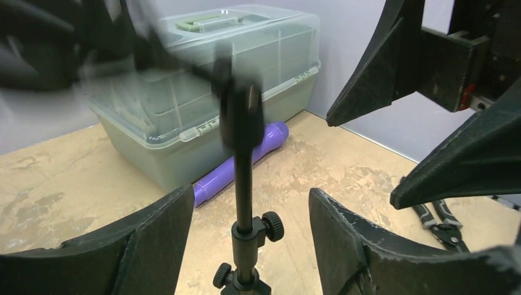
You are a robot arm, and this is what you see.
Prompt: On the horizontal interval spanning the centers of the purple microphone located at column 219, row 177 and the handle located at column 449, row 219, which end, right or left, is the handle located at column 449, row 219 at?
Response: right

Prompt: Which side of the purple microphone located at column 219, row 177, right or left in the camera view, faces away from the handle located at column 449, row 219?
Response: left

